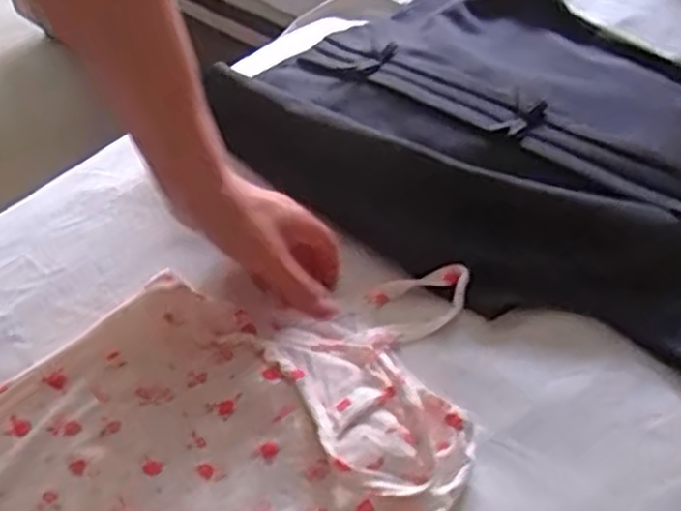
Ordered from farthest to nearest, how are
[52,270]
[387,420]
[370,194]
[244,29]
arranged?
[244,29] → [370,194] → [52,270] → [387,420]

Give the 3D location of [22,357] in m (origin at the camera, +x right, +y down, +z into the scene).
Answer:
(-0.211, 0.066, 0.509)

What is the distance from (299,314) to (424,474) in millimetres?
142

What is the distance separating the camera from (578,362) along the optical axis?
547mm

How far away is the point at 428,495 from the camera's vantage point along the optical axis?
1.548 feet

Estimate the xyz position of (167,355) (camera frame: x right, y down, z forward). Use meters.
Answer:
(-0.116, 0.065, 0.521)

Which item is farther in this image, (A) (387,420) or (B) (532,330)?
(B) (532,330)

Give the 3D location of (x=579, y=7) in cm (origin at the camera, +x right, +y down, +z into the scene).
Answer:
(27.2, -28.5, 87.4)

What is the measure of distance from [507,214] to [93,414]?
1.072 feet

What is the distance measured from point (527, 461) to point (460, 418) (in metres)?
0.047

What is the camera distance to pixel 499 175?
1.958 feet

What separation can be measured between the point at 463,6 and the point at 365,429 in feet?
1.564

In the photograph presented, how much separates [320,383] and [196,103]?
19.6cm

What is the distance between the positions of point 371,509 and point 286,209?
19.2 centimetres

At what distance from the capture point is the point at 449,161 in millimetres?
604

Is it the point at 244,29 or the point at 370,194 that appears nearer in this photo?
the point at 370,194

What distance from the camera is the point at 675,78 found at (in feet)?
2.425

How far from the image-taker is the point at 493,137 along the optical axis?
2.103 feet

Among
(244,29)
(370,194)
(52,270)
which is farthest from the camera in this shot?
(244,29)

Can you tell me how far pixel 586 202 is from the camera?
0.601m

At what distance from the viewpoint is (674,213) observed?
595 mm

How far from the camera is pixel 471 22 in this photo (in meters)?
0.761

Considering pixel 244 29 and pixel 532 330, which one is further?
pixel 244 29
